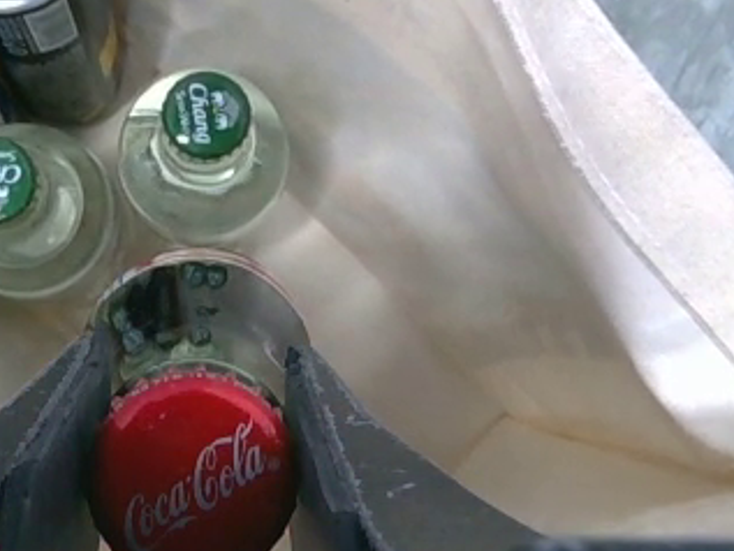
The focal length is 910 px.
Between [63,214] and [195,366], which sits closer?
[195,366]

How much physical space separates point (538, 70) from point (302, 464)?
15.4cm

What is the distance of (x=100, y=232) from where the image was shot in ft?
1.04

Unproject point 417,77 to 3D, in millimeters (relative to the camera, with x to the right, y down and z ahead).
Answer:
(16, -64, 295)

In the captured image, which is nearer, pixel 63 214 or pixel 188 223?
pixel 63 214

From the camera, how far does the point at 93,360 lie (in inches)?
5.06

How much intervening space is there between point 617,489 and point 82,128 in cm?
28.0

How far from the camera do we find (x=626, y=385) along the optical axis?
30.7cm

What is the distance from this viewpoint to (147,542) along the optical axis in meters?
0.07

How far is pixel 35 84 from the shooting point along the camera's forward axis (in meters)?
0.35

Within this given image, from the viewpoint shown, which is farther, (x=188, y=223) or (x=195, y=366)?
(x=188, y=223)

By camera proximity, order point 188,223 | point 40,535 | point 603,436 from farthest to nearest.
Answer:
1. point 603,436
2. point 188,223
3. point 40,535

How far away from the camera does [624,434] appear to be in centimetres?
33.5

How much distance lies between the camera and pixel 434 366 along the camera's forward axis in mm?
447

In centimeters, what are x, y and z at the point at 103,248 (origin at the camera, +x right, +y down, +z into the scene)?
(-9.7, -1.0, 32.4)

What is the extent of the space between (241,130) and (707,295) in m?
0.14

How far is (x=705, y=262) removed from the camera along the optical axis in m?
0.23

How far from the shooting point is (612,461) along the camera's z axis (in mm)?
339

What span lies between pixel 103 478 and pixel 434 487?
0.03 m

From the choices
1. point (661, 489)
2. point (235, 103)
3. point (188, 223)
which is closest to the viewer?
point (235, 103)

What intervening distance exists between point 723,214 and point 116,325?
0.15 meters

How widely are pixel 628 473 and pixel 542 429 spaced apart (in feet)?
0.29

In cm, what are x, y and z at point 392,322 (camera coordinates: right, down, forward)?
(1.1, 2.3, 44.6)
